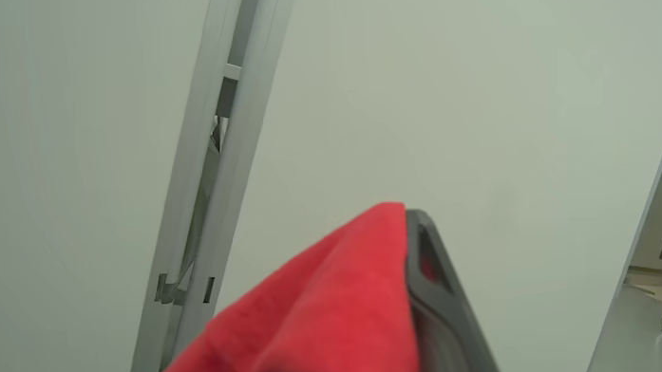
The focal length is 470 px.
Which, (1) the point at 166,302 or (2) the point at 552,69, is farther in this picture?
(2) the point at 552,69

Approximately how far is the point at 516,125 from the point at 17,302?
743 millimetres

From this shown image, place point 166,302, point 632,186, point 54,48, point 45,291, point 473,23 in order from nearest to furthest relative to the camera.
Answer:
point 54,48, point 45,291, point 166,302, point 473,23, point 632,186

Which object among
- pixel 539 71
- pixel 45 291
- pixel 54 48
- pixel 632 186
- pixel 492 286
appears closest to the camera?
pixel 54 48

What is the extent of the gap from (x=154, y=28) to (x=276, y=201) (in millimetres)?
247

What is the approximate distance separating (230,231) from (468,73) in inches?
16.75

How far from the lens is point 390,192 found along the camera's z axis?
0.697 metres

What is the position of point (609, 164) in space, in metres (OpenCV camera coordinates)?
(0.603, -0.046, 0.947)

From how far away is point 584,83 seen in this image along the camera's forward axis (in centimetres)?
84.3

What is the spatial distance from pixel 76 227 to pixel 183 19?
0.829 feet

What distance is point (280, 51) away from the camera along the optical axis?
57.4 centimetres

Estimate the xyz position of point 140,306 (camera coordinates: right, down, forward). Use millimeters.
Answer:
(-226, 144, 582)

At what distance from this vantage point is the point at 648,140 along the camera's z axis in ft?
3.274

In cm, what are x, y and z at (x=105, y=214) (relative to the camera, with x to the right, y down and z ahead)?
(-24.6, 3.2, 54.0)

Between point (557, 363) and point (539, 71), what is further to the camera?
point (557, 363)

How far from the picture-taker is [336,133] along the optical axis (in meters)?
0.636

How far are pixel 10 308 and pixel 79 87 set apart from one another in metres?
0.244

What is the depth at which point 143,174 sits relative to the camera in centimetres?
54.8

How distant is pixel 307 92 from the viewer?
603mm

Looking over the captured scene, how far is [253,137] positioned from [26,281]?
28.5cm

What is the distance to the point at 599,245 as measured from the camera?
1.004 meters

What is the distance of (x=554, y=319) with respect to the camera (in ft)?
3.238

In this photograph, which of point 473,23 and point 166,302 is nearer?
point 166,302
